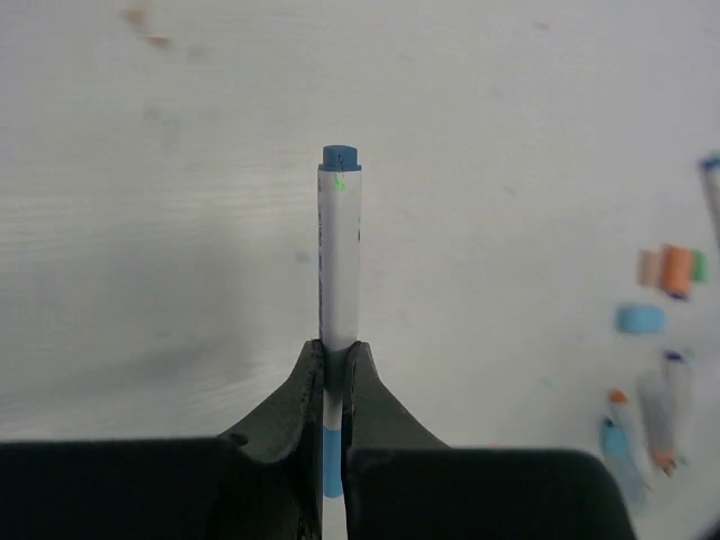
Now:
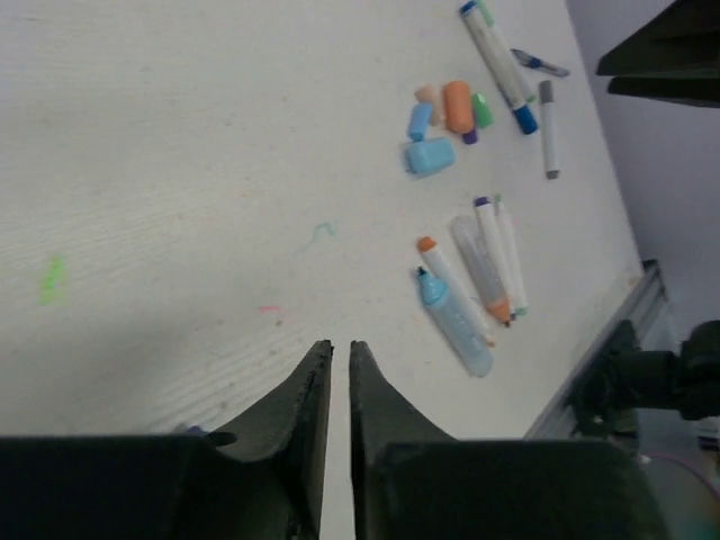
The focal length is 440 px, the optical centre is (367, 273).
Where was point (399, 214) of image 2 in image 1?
[603, 370]
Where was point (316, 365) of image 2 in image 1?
on the gripper
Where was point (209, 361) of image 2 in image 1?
hidden
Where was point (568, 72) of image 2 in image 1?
out of view
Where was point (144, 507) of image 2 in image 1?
on the gripper
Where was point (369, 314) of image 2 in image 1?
hidden
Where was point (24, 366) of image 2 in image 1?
hidden
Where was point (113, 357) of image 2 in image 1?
hidden
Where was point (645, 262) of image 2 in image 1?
out of view
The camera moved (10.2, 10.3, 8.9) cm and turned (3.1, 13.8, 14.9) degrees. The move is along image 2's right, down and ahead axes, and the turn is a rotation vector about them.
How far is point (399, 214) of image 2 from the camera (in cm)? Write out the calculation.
In image 1: (603, 370)
Lens distortion: small
Corrected for the turn = (603, 370) rotated by (-3.1, -13.8, -14.9) degrees = (500, 339)
Disparity in y = 339 - 214 = 125 px
Pixels from centre = 339 - 273 = 66 px
Depth = (focal length * move down - pixels from centre * move ahead) / disparity = (440 * 10.3 - 66 * 8.9) / 125 = (4532 - 587.4) / 125 = 3944.6 / 125 = 31.6 cm
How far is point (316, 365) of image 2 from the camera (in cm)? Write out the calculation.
In image 1: it moves with the camera, so can't triangulate
Depth by eye ~ 11.7 cm
